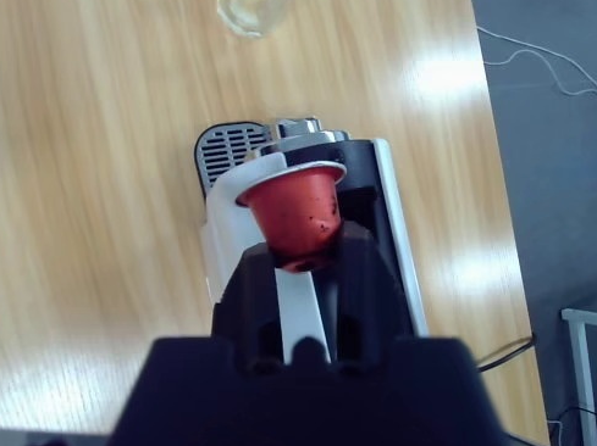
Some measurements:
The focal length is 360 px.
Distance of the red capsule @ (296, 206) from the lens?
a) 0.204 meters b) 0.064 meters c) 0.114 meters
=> c) 0.114 meters
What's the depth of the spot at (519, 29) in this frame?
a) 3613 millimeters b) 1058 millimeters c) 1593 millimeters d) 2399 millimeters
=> c) 1593 millimeters
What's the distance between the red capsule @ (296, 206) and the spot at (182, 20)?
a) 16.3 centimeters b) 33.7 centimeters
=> b) 33.7 centimeters
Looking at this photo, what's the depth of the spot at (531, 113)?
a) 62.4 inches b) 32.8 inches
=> a) 62.4 inches
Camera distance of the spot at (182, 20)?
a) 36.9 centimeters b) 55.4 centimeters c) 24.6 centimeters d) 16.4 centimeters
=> a) 36.9 centimeters
